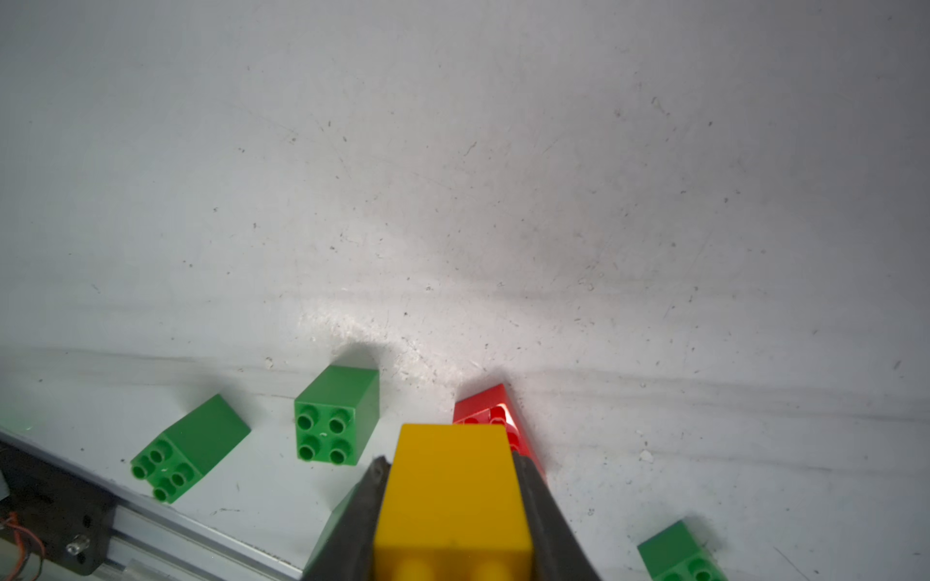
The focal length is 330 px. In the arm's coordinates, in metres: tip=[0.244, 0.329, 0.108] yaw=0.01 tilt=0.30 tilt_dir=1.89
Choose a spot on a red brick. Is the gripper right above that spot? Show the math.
Red brick: pixel (496, 413)
Spot straight below the gripper: (470, 355)
Gap right in the image ≈ 0.015 m
Gap up in the image ≈ -0.024 m
Image right, in the arm's axes = (cos(yaw), sin(yaw)) = (cos(0.01), sin(0.01)) = (1.000, 0.010)
Image up, in the arm's axes = (-sin(yaw), cos(yaw)) = (-0.010, 1.000)
Move = gap right * image right + gap up * image up = 0.015 * (1.000, 0.010) + (-0.024) * (-0.010, 1.000) = (0.015, -0.024) m
New position = tip + move = (0.244, 0.329) + (0.015, -0.024) = (0.259, 0.305) m
Distance to move = sqrt(0.015^2 + (-0.024)^2) = 0.028 m
Lined up (within 0.02 m)? 0.028 >= 0.02, so no
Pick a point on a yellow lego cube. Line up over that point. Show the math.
Yellow lego cube: pixel (454, 497)
Spot straight below the gripper: (470, 355)
Gap right in the image ≈ 0.001 m
Gap up in the image ≈ 0.012 m (measured parallel to the ground, though from here the point appears below the landing spot)
Image right, in the arm's axes = (cos(yaw), sin(yaw)) = (cos(0.01), sin(0.01)) = (1.000, 0.010)
Image up, in the arm's axes = (-sin(yaw), cos(yaw)) = (-0.010, 1.000)
Move = gap right * image right + gap up * image up = 0.001 * (1.000, 0.010) + 0.012 * (-0.010, 1.000) = (0.001, 0.012) m
New position = tip + move = (0.244, 0.329) + (0.001, 0.012) = (0.245, 0.341) m
Distance to move = sqrt(0.001^2 + 0.012^2) = 0.012 m
Lined up to begin with (within 0.02 m)? 0.012 < 0.02, so yes
